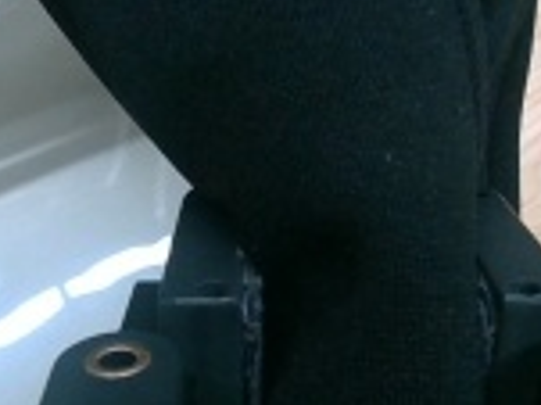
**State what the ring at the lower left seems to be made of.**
The ring seems to be made of metal.

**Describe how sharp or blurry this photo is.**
The photo is soft and somewhat blurry, with little fine detail.

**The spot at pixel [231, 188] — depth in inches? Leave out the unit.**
3.6

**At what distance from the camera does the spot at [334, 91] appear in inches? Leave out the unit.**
3.4

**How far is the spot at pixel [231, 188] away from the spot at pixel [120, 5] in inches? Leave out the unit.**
0.9

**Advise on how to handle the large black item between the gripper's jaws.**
Grip firmly and lift slowly

